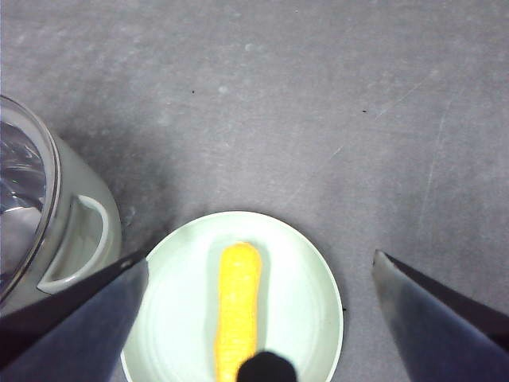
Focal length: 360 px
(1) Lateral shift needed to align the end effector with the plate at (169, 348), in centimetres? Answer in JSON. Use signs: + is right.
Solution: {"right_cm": -8.4}
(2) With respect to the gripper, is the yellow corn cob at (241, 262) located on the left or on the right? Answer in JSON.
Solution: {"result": "left"}
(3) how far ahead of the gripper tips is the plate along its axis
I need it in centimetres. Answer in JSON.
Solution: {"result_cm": 14.2}
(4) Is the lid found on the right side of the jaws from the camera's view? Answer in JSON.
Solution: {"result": false}
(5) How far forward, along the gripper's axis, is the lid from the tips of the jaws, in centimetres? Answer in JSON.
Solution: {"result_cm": 21.0}
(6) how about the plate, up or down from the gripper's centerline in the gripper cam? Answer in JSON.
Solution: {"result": "down"}
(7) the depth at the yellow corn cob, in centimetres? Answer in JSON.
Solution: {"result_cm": 32.8}
